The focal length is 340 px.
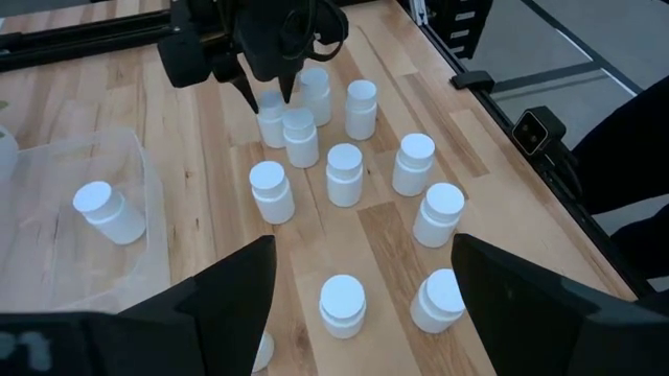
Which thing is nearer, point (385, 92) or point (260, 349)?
point (260, 349)

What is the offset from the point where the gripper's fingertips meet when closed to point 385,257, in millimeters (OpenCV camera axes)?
(42, 52, 253)

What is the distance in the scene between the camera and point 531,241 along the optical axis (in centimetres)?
36.9

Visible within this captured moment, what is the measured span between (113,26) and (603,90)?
2.102 meters

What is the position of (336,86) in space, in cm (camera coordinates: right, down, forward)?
(-0.1, -16.3, 52.3)

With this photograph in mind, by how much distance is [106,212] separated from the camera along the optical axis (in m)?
0.324

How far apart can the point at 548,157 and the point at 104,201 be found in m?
0.488

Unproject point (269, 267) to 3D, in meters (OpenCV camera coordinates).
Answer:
(-0.019, 0.021, 0.095)

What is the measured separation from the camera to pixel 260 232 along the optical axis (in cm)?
38.4

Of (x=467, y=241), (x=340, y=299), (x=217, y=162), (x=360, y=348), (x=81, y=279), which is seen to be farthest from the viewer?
(x=217, y=162)

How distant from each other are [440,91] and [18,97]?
0.659 m

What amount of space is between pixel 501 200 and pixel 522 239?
53 mm

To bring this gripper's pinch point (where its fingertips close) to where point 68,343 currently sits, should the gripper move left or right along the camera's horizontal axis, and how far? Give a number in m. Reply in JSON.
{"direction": "left", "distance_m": 0.039}

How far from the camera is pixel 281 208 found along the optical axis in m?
0.364

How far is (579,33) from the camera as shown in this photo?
6.568ft

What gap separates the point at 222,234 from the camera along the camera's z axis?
1.258 feet

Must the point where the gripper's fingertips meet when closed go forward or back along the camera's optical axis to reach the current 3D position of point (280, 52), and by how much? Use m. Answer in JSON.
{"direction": "forward", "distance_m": 0.182}

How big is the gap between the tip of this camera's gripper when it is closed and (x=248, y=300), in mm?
44

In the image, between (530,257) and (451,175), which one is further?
(451,175)

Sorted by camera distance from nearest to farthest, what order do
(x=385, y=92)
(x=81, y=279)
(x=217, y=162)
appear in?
(x=81, y=279), (x=217, y=162), (x=385, y=92)

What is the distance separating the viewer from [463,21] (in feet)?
2.466

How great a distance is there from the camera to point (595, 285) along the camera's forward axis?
340mm

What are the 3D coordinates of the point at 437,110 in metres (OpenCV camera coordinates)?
(0.145, -0.118, 0.488)

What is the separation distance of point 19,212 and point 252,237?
293mm

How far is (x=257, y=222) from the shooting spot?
39.1 centimetres

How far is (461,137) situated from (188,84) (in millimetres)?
340

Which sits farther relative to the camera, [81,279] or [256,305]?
[81,279]
